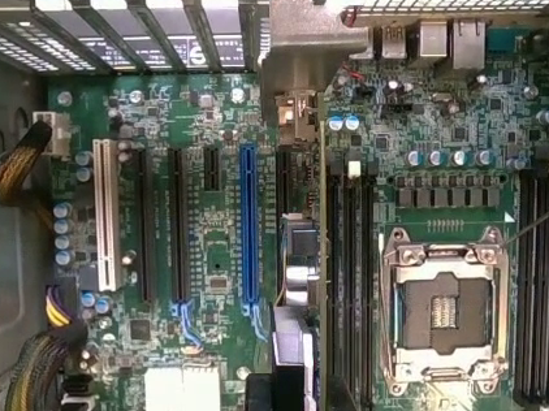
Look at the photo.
### In this photo, does the point at (337, 256) lie less than 700 millimeters from the point the shot was taken from? Yes or no?
yes

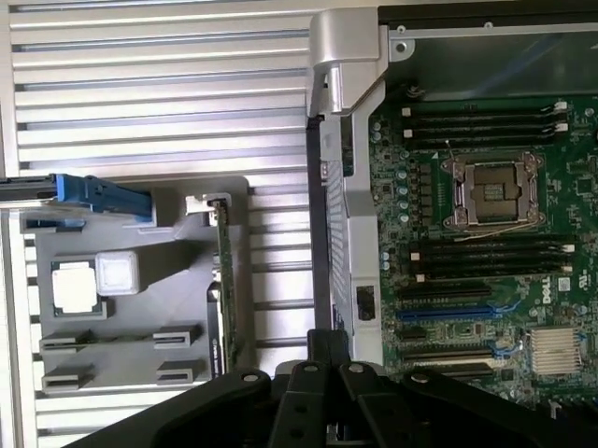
### In this photo, does the point at (112, 354) lie less than 700 millimeters from the point the shot was taken from? Yes or no?
yes

